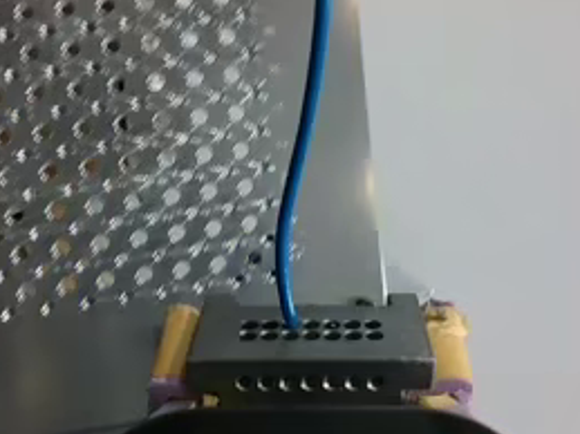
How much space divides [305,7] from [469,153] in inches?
5.05

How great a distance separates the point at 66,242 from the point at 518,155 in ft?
0.870

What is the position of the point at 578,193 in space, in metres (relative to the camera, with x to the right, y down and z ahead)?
(0.179, -0.015, 0.415)

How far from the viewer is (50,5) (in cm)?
34.9

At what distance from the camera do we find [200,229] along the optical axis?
1.205 feet

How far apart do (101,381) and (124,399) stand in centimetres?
1.6

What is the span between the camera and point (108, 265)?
0.361 meters

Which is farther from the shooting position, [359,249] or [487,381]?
[487,381]

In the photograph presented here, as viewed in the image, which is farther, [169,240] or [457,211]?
[457,211]

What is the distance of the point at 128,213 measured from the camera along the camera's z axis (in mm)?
361

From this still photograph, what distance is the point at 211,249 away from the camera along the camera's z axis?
368 millimetres

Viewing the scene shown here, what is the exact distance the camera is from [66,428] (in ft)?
1.193

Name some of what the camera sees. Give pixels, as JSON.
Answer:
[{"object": "thin blue cable", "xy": [298, 164]}, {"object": "dark rectangular multi-hole connector", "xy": [314, 347]}]

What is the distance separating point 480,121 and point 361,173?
0.271ft

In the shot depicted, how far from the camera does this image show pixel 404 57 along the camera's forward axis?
0.391 metres

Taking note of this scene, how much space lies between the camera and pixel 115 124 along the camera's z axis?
1.172ft

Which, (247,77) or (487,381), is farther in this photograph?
(487,381)

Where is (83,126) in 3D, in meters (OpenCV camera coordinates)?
(-0.107, -0.047, 0.356)
